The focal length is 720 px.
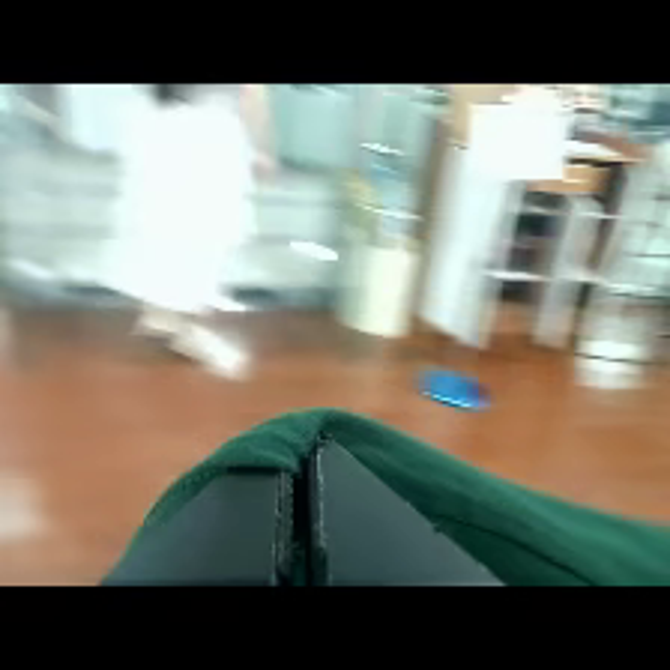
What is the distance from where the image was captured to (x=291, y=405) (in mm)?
2237
